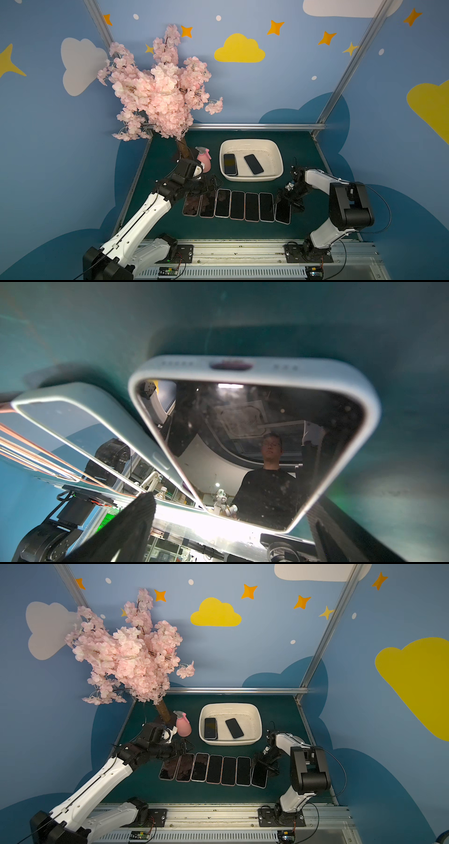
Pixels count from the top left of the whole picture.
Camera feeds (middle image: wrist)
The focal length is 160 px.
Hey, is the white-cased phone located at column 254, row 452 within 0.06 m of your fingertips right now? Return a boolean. True
